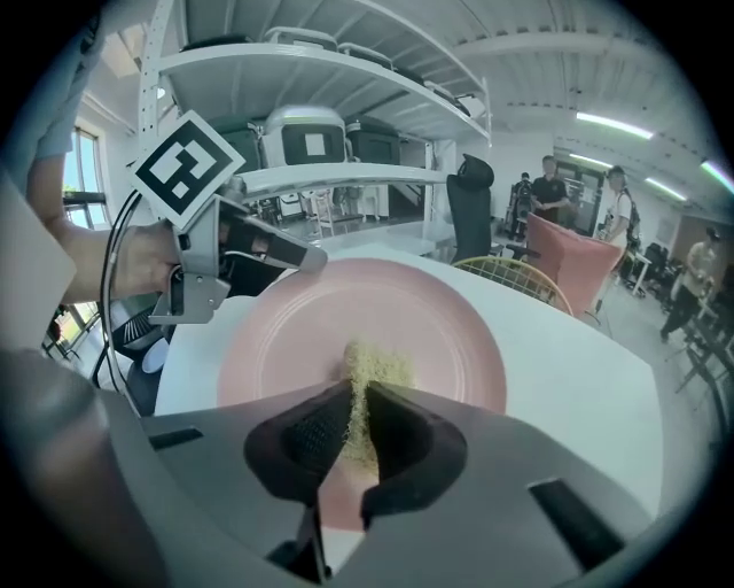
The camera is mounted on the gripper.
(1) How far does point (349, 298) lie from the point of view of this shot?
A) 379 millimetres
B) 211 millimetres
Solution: B
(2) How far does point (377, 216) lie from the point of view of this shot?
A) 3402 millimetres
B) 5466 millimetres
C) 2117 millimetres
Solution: A
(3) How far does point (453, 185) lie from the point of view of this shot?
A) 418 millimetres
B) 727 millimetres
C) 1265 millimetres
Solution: B
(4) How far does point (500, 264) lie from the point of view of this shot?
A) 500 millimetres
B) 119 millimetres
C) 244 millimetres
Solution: A
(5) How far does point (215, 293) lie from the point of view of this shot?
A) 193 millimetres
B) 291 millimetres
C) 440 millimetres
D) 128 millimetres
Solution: D
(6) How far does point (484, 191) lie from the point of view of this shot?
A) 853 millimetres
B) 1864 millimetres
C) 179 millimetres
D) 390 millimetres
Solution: A
